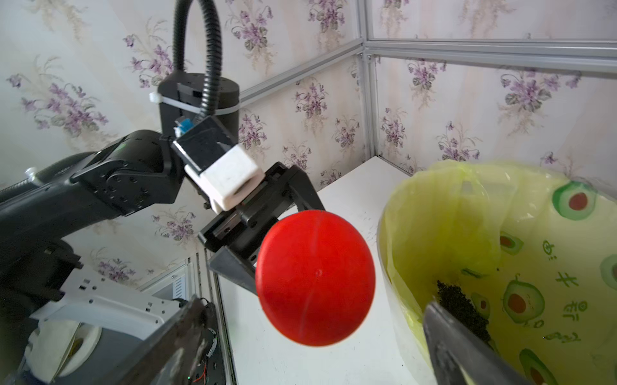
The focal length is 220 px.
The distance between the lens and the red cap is eleven centimetres.
